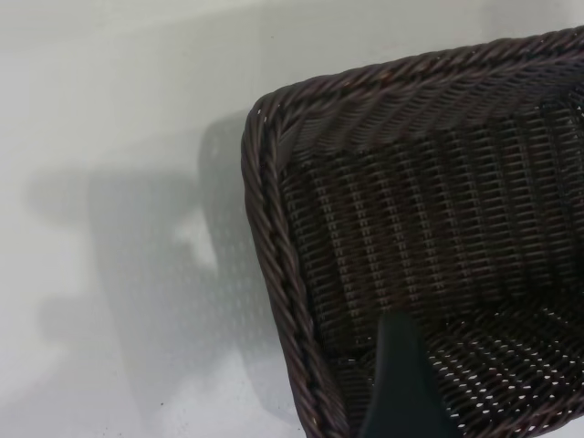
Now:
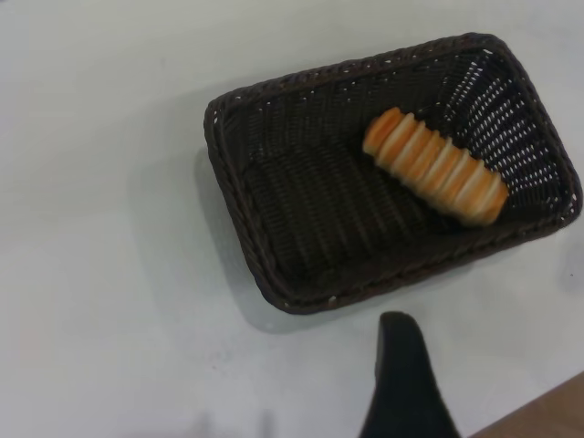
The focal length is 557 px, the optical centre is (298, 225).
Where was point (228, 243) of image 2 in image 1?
[244, 285]
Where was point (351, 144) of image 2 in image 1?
[441, 144]
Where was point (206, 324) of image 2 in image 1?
[204, 410]
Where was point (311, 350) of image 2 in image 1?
out of view
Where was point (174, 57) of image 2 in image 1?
out of view
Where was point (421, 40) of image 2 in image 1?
out of view
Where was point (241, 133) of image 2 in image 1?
[291, 139]
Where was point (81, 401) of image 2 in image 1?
out of view
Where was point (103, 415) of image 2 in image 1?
out of view
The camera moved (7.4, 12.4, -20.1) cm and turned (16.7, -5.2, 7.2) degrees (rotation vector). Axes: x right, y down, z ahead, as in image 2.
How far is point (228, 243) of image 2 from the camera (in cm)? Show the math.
Match in image 1: (244, 285)
Lens distortion: small
Corrected for the turn = (244, 285) rotated by (-16.7, 5.2, -7.2) degrees = (312, 462)
Shift in y = 462 - 243 = 219 px
Pixels from centre = 462 - 225 = 237 px
Depth = (focal length × move down - pixels from centre × move ahead) / shift = (557 × 12.4 - 237 × (-20.1)) / 219 = (6906.8 - (-4763.7)) / 219 = 11670.5 / 219 = 53.3 cm
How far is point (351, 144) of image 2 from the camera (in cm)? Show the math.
Match in image 1: (441, 144)
Lens distortion: small
Corrected for the turn = (441, 144) rotated by (-16.7, 5.2, -7.2) degrees = (494, 286)
Shift in x = 494 - 351 = 143 px
Pixels from centre = 494 - 298 = 196 px
Depth = (focal length × move right - pixels from centre × move ahead) / shift = (557 × 7.4 - 196 × (-20.1)) / 143 = (4121.8 - (-3939.6)) / 143 = 8061.4 / 143 = 56.4 cm
